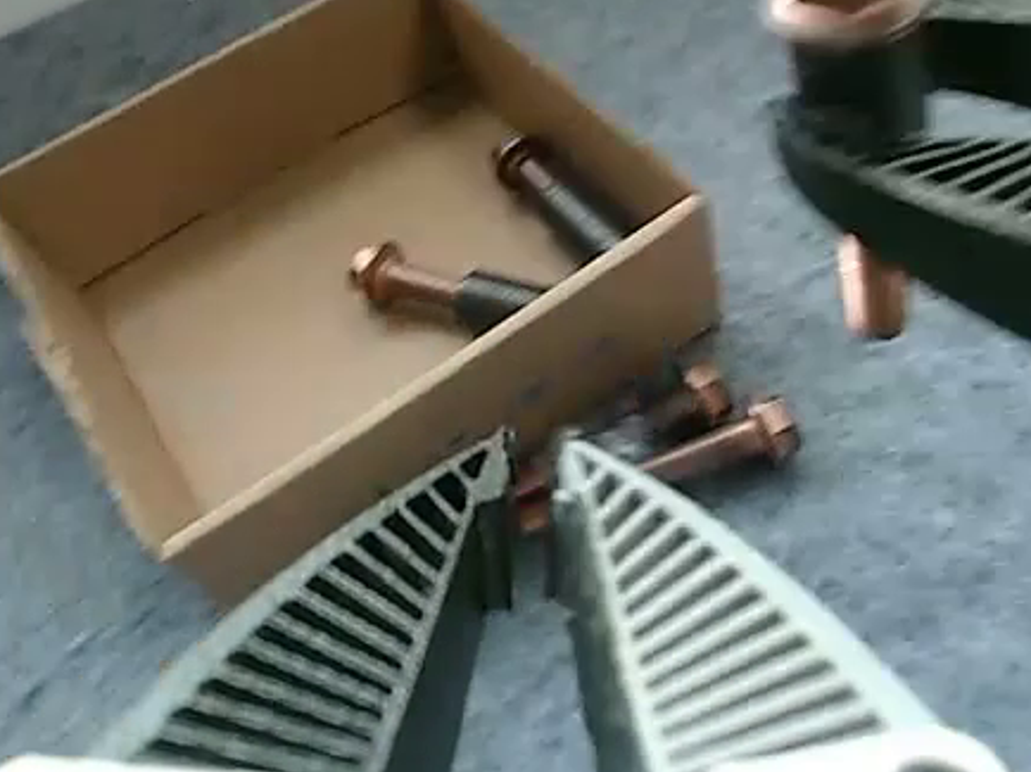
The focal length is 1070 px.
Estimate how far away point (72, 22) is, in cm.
45.0
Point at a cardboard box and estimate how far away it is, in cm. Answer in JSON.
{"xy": [174, 241], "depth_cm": 35.7}
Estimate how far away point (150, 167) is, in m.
0.336
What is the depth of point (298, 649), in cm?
9.6
